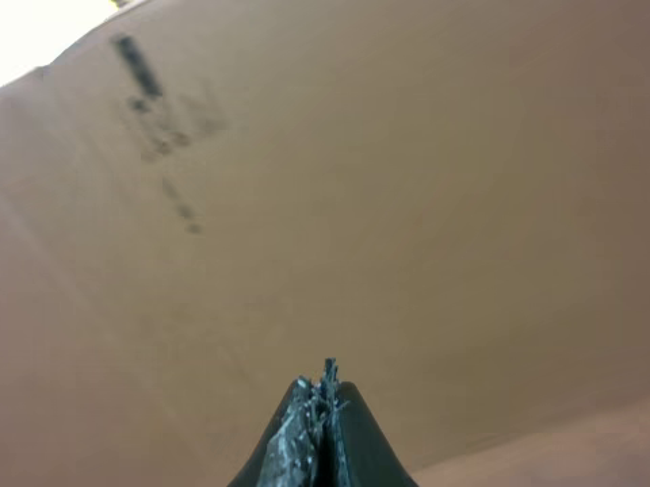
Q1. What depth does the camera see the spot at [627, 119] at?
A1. Approximately 49.1 cm.

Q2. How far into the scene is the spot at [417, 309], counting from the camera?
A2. Approximately 59.7 cm.

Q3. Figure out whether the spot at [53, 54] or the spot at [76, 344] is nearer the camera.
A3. The spot at [53, 54].

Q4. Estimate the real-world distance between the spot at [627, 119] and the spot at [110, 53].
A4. Approximately 57.5 cm.

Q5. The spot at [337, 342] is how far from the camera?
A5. Approximately 61.9 cm.

